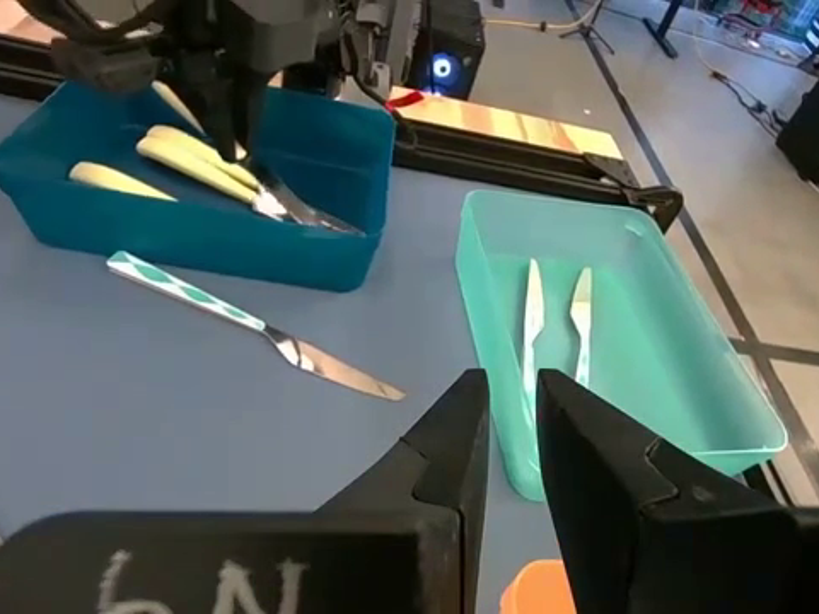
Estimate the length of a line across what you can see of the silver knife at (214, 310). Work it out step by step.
Real size ≈ 22.6 cm
Endpoints: (111, 258), (391, 400)
Size in pixels = sqrt((391 - 111)^2 + (400 - 258)^2) = 314 px
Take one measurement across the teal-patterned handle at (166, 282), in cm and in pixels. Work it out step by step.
Real size ≈ 12.3 cm
Endpoints: (109, 257), (265, 326)
Size in pixels = sqrt((265 - 109)^2 + (326 - 257)^2) = 171 px
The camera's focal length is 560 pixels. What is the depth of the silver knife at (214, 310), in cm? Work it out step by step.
Distance from the camera = focal length * real size / size in pixels = 560 * 22.6 / 314 = 40.3 cm
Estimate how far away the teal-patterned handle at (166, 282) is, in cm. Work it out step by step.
Distance from the camera = focal length * real size / size in pixels = 560 * 12.3 / 171 = 40.3 cm
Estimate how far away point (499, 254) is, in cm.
51.7
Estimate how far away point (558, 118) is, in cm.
282.1
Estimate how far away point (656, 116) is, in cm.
321.0
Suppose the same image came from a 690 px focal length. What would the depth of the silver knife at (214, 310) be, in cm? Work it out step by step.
Distance from the camera = focal length * real size / size in pixels = 690 * 22.6 / 314 = 49.7 cm
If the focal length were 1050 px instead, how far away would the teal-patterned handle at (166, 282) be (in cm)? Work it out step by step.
Distance from the camera = focal length * real size / size in pixels = 1050 * 12.3 / 171 = 75.5 cm
